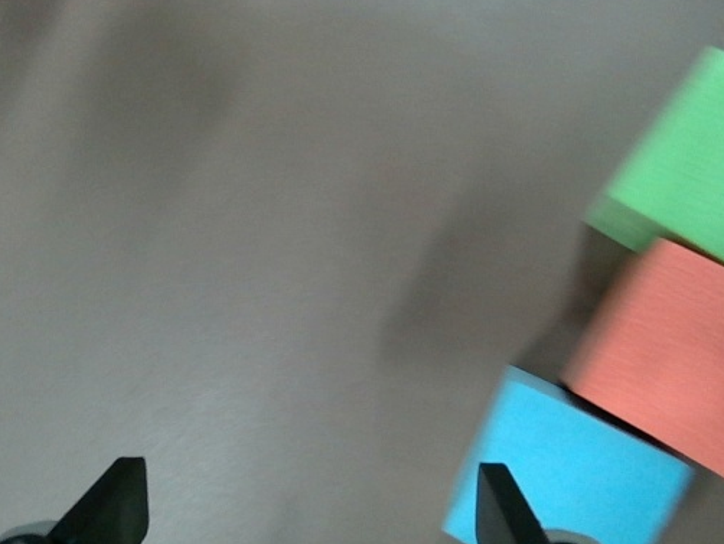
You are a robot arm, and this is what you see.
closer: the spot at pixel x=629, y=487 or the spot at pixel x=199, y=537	The spot at pixel x=629, y=487
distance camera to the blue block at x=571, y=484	19.1 cm
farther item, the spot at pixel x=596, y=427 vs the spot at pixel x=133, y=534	The spot at pixel x=596, y=427
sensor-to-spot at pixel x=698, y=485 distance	23.7 cm
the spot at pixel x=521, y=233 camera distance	25.0 cm
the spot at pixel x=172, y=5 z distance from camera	27.4 cm
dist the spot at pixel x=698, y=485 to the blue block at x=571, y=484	8.6 cm
